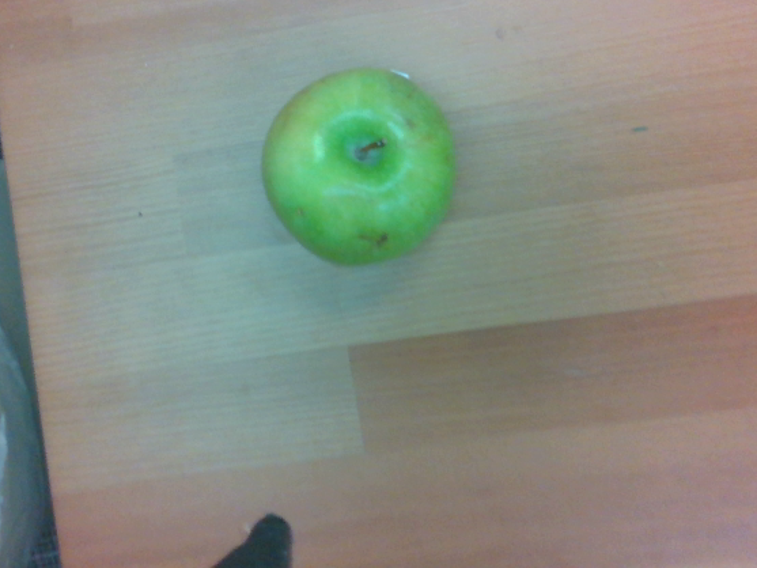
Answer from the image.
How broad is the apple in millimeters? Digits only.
64
